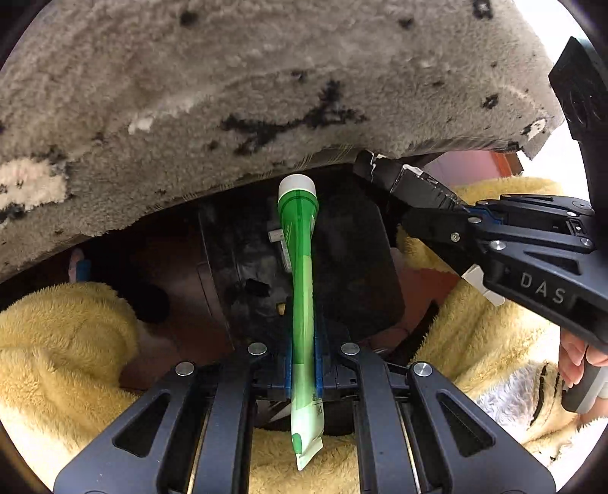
How far away from the viewer does the spot at pixel (460, 344) sit? A rough figure will do. Don't use digits.

Two hundred eleven millimetres.

Which is the more faraway one, the spot at pixel (215, 191) or the spot at pixel (157, 78)?

The spot at pixel (215, 191).

How much further from the camera does the spot at pixel (122, 222) appear to be than the spot at pixel (317, 410)? A rough figure will do. Don't use digits.

Sixty-eight millimetres.

Which has the larger depth value, the spot at pixel (197, 382) or the spot at pixel (312, 333)?

The spot at pixel (312, 333).

Let me check the distance from the spot at pixel (312, 333) to the spot at pixel (215, 191). A rough figure will do. Don't use digits.

One hundred fifty-eight millimetres.

Estimate, in the real 3D scene, the distance from the spot at pixel (460, 344) to the spot at pixel (122, 222). A rough figure will do. Don't use digits.

Three hundred fifty-eight millimetres.

what is distance between the spot at pixel (157, 78) and the spot at pixel (197, 382)
A rough figure will do. Don't use digits.

One hundred fifteen millimetres.

